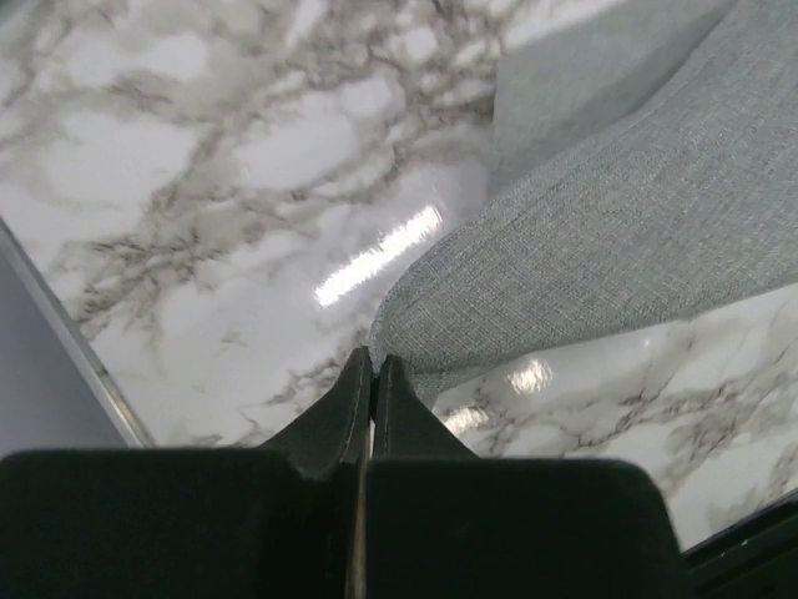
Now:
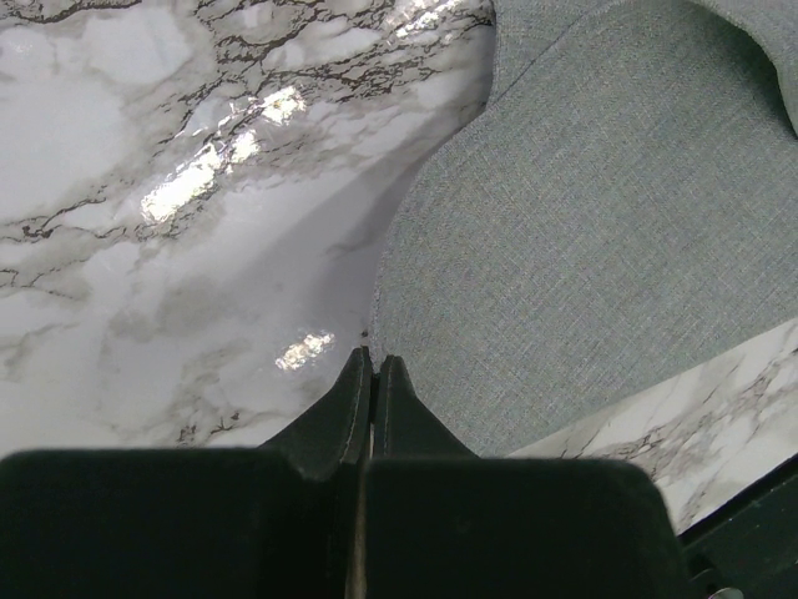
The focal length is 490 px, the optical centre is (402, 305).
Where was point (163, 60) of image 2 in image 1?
[378, 104]
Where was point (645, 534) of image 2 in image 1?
on the gripper
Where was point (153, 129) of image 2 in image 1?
[368, 140]
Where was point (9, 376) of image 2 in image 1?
[268, 282]
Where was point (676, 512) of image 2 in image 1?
[765, 473]
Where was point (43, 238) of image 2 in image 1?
[302, 200]
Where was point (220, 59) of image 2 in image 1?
[408, 102]
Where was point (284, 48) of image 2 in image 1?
[444, 94]
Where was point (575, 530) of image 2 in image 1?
on the gripper
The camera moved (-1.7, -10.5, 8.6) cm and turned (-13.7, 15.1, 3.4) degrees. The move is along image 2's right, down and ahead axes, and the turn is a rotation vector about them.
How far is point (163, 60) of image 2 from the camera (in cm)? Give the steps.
Same point in image 1: (378, 104)
Lens distortion: small
With the camera's turn undone = (378, 104) rotated by (13.7, -15.1, -3.4) degrees = (210, -63)
Parallax in y = -63 - 60 = -123 px
Pixels from centre = -63 - 305 = -368 px
Depth = (focal length × move down - pixels from centre × move ahead) / parallax = (490 × (-10.5) - (-368) × 8.6) / (-123) = (-5145 - (-3164.8)) / (-123) = -1980.2 / (-123) = 16.1 cm
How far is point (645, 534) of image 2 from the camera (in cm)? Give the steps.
Same point in image 1: it moves with the camera, so can't triangulate
Estimated depth ≈ 3.0 cm
